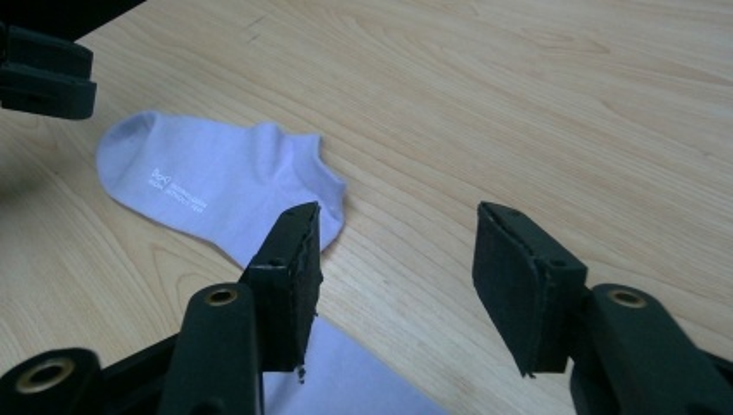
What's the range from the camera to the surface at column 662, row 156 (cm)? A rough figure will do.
Its depth is about 20 cm.
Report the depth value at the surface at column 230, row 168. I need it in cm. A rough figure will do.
The surface at column 230, row 168 sits about 23 cm away.
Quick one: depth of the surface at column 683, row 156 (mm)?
I'd estimate 195 mm.
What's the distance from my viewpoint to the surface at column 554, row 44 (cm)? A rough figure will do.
Depth: 26 cm.
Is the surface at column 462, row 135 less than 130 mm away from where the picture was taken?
No
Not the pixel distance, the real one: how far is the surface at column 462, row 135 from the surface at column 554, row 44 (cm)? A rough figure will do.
They're about 11 cm apart.
